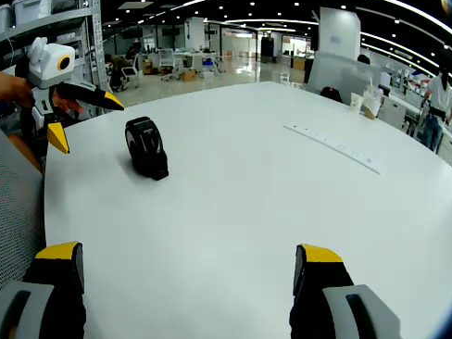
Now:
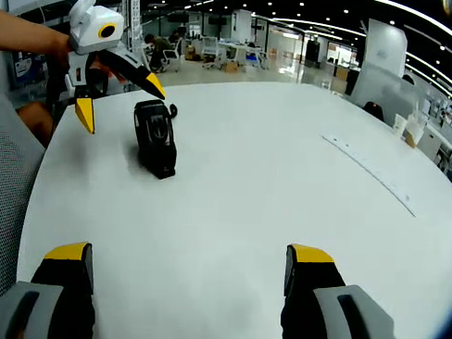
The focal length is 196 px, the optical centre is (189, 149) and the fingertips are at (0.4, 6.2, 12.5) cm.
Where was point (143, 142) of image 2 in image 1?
[136, 153]
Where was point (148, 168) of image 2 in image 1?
[143, 174]
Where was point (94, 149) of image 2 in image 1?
[90, 166]
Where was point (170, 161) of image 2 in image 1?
[163, 165]
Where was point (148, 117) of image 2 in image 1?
[141, 131]
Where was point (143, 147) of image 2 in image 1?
[136, 158]
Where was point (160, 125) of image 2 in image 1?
[153, 136]
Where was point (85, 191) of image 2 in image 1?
[90, 204]
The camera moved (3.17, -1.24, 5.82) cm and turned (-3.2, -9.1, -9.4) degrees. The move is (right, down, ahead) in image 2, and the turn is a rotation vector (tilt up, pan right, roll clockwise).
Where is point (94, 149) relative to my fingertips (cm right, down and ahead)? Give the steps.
In image 1: (90, 166)
Lens distortion: large, but it has little effect on this depth
Without the rotation = (90, 166) rotated by (3.2, 9.1, 9.4) degrees = (126, 141)
Parallax in x = 126 - 94 = 32 px
Pixels from centre = 126 - 189 = -63 px
Depth = (focal length · move right - pixels from centre · move ahead) / parallax = (196 · 3.17 - (-63) · 5.82) / 32 = (621.32 - (-366.66)) / 32 = 987.98 / 32 = 30.9 cm
Right of the camera ≈ -16.4 cm
Down from the camera ≈ 0.0 cm
Offset = (right, down, depth) - fingertips = (-16.4, 0.0, 30.9) - (0.4, 6.2, 12.5) = (-16.8, -6.2, 18.4) cm
Between the fingers? no
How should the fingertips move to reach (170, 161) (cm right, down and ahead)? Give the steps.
In image 1: (163, 165)
Lens distortion: small
Without the rotation = (163, 165) rotated by (3.2, 9.1, 9.4) degrees = (193, 152)
Parallax in x = 193 - 170 = 23 px
Pixels from centre = 193 - 189 = 4 px
Depth = (focal length · move right - pixels from centre · move ahead) / parallax = (196 · 3.17 - 4 · 5.82) / 23 = (621.32 - 23.28) / 23 = 598.04 / 23 = 26.0 cm
Right of the camera = (x - centre x) · depth / focal length = (170 - 189) · 26.0 / 196 = -2.5 cm
Down from the camera = (y - centre y) · depth / focal length = (161 - 149) · 26.0 / 196 = 1.6 cm
Offset = (right, down, depth) - fingertips = (-2.5, 1.6, 26.0) - (0.4, 6.2, 12.5) = (-2.9, -4.6, 13.5) cm
Between the fingers? no
